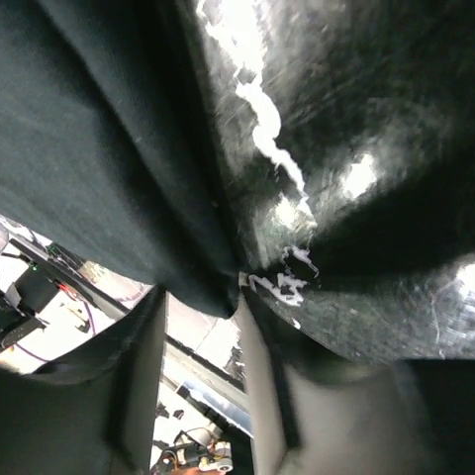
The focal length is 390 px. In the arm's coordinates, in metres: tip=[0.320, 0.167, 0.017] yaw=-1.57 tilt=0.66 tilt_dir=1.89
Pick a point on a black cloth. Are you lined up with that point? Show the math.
Black cloth: pixel (37, 103)
Spot straight below the gripper: (202, 292)
Offset right in the image ≈ -0.045 m
Offset up in the image ≈ 0.073 m
Image right, in the arm's axes = (cos(yaw), sin(yaw)) = (cos(-1.57), sin(-1.57)) = (0.001, -1.000)
Image up, in the arm's axes = (-sin(yaw), cos(yaw)) = (1.000, 0.001)
Move = offset right × image right + offset up × image up = -0.045 × (0.001, -1.000) + 0.073 × (1.000, 0.001) = (0.073, 0.045) m
New position = tip + move = (0.320, 0.167) + (0.073, 0.045) = (0.393, 0.212) m
Length of the move = √(0.073² + 0.045²) = 0.086 m
Lined up (within 0.02 m)? 0.086 ≥ 0.02, so no
